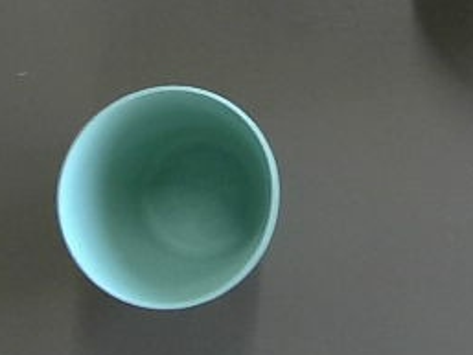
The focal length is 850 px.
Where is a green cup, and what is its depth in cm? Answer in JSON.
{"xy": [170, 177], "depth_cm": 37.5}
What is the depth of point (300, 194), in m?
0.377
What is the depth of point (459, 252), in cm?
37.1
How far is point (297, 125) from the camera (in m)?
0.382
